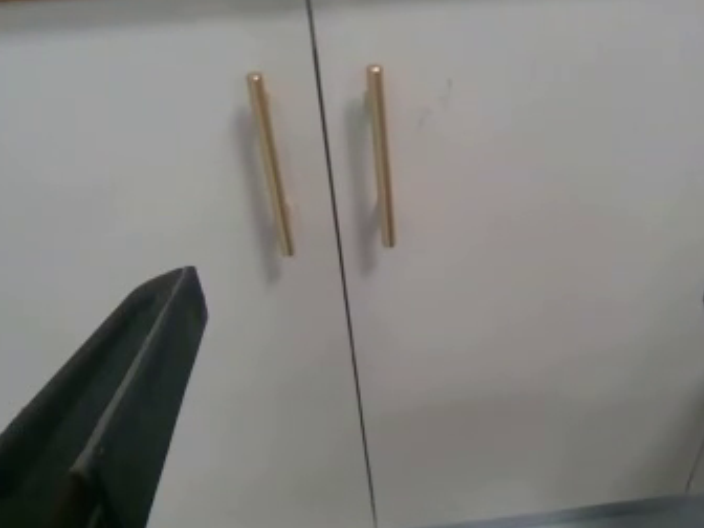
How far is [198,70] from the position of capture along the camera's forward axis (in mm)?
474

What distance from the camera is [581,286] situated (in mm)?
621

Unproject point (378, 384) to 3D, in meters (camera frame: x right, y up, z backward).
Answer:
(0.024, -0.117, -0.671)

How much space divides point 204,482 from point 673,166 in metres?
0.551

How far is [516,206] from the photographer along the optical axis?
1.842 ft

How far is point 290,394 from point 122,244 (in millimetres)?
217

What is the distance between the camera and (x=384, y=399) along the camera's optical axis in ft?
2.246

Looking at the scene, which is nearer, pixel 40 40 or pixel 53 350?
pixel 40 40

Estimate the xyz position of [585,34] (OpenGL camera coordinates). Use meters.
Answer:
(0.162, 0.159, -0.482)

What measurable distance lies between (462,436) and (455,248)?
25.1cm

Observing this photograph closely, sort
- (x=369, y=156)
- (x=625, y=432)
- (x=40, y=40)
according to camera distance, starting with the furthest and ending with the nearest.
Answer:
(x=625, y=432) > (x=369, y=156) > (x=40, y=40)

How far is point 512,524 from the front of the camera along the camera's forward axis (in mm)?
931

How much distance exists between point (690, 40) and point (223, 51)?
327mm

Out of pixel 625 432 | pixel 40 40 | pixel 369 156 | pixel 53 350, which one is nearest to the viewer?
pixel 40 40

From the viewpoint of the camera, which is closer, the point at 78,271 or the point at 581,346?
the point at 78,271

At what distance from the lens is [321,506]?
0.785 m

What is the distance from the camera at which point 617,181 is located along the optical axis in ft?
1.826

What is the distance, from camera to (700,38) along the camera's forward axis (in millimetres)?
492

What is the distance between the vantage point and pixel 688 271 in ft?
2.043

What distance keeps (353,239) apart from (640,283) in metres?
0.275

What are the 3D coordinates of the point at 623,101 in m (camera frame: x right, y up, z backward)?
(0.203, 0.122, -0.516)

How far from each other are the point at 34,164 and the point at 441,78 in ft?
0.944

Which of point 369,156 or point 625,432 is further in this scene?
point 625,432
